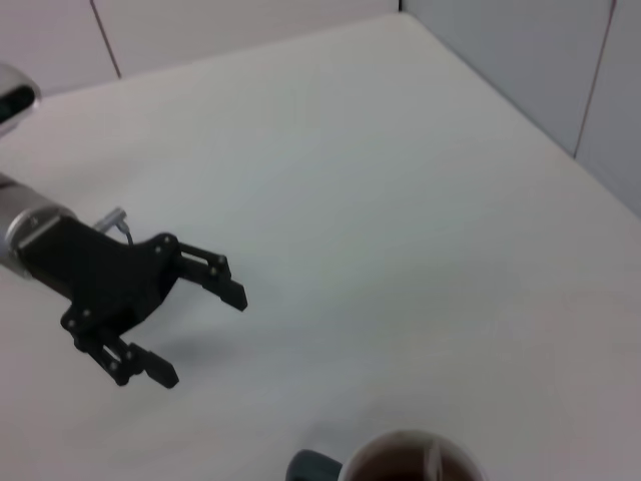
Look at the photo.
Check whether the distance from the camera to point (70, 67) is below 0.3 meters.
no
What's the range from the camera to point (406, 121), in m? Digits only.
0.685
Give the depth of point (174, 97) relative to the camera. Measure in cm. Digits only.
76.0
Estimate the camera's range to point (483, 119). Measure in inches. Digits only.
26.6
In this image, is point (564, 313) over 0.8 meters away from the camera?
no
